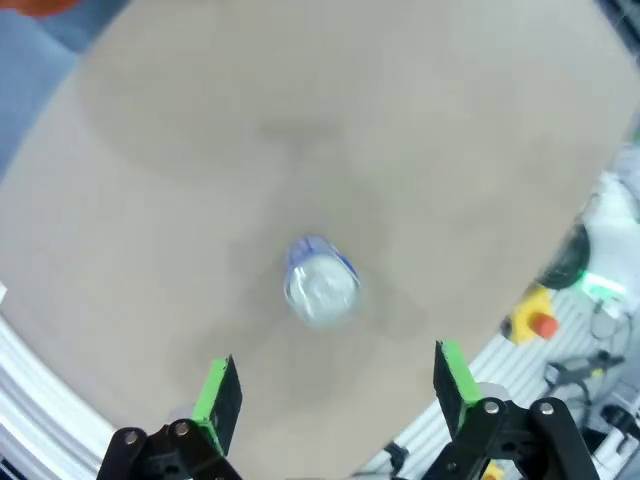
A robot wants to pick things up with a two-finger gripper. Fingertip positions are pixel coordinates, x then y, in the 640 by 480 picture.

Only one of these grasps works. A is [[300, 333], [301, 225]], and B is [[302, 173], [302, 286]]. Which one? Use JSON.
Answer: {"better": "A", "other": "finger_hits_object"}

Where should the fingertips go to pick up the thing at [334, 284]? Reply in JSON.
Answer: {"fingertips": [[277, 298], [362, 263]]}

